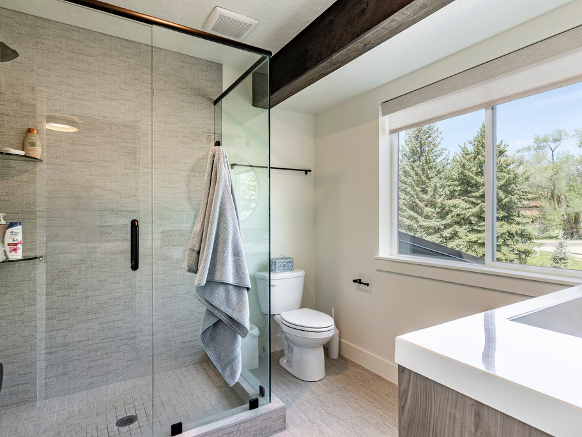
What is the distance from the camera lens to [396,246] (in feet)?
8.63

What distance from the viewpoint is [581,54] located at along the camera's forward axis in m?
1.53

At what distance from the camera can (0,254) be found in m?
1.32

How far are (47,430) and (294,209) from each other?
228 cm

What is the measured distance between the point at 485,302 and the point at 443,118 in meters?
1.21

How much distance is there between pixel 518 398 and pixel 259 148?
1.67 metres

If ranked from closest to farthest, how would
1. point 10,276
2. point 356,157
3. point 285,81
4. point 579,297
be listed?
point 579,297 → point 10,276 → point 285,81 → point 356,157

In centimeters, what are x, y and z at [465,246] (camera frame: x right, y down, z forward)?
(117, 18, 218)

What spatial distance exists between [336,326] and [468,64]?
2280 mm

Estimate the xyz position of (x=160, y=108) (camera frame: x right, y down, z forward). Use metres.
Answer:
(-0.63, -0.53, 1.61)

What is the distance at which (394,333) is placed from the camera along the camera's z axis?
96.1 inches

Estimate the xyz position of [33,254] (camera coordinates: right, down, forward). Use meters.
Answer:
(-1.07, 0.15, 1.41)

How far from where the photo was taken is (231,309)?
5.66 ft

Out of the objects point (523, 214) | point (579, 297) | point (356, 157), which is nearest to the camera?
point (579, 297)

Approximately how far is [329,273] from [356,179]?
0.92m

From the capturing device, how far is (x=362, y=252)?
273cm

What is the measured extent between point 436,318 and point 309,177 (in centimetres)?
173

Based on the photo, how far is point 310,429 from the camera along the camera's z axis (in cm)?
191

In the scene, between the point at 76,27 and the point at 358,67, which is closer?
the point at 76,27

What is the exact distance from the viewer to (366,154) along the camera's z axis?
270 cm

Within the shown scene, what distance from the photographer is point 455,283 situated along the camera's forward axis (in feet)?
6.72

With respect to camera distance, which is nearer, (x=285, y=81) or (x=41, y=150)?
(x=41, y=150)

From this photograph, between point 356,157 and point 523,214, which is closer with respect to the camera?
point 523,214
